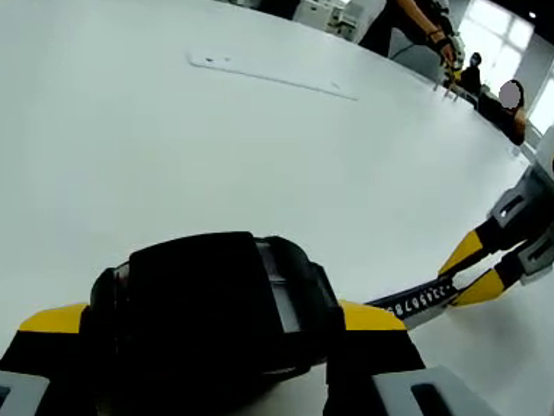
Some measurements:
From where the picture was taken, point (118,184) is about 0.189 meters away.
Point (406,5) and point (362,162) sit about 1.156 meters from each other.
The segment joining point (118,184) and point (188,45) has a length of 0.332 meters.
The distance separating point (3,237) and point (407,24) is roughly 1.481 meters.
